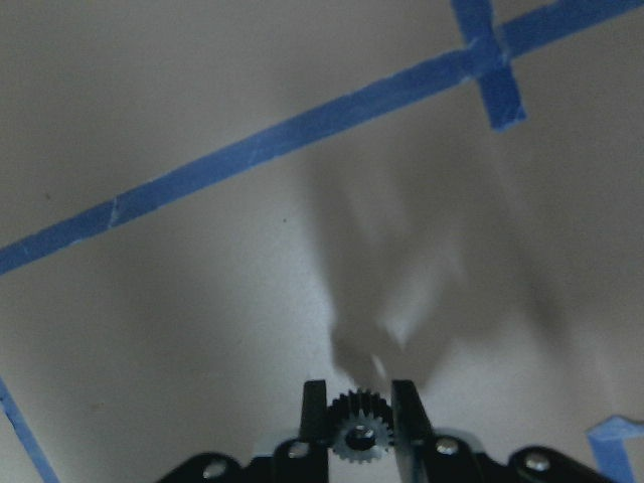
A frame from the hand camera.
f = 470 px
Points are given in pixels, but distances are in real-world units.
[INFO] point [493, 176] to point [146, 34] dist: 12.1 cm
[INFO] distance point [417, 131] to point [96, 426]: 18.6 cm
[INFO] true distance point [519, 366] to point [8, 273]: 20.4 cm
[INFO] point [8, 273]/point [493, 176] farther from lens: point [8, 273]
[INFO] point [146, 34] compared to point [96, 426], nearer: point [146, 34]
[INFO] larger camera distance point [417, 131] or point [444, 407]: point [444, 407]
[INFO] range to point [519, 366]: 15.5 cm
